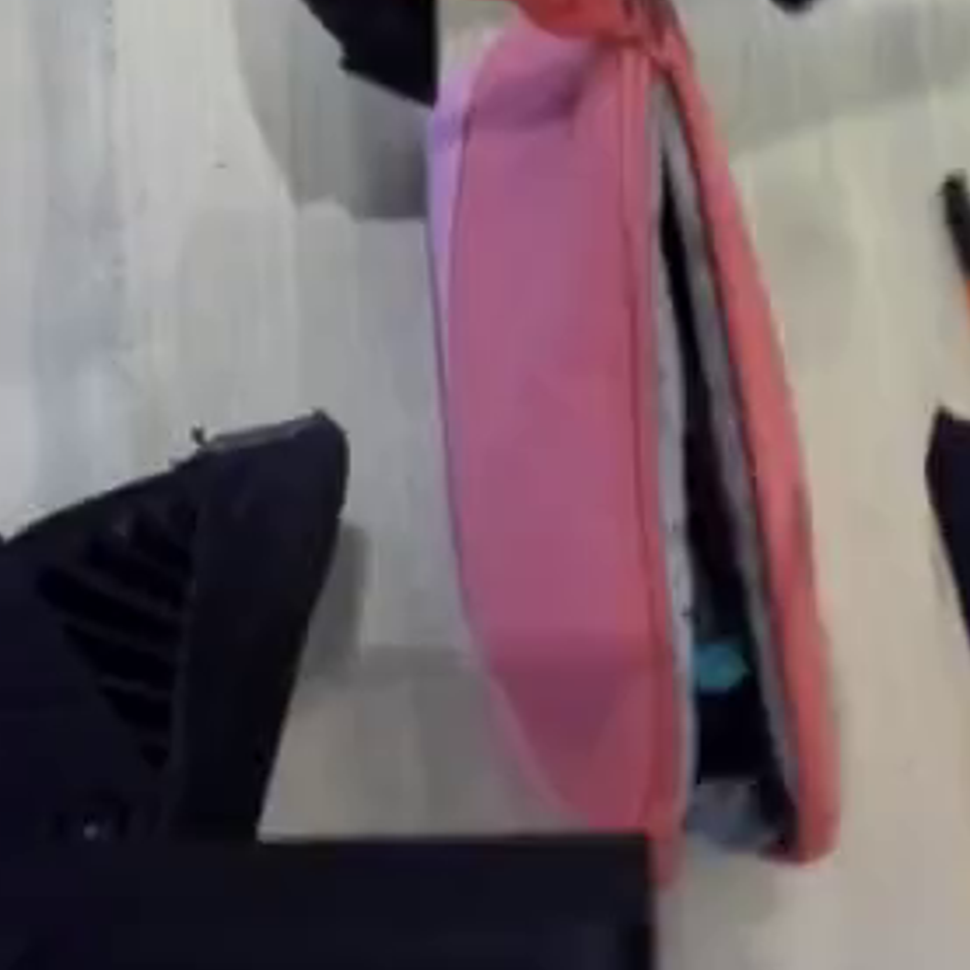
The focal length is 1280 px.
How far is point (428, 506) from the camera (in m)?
0.358
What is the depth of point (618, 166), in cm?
27.7
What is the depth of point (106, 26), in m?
0.357
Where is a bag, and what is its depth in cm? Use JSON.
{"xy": [621, 411], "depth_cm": 27.1}
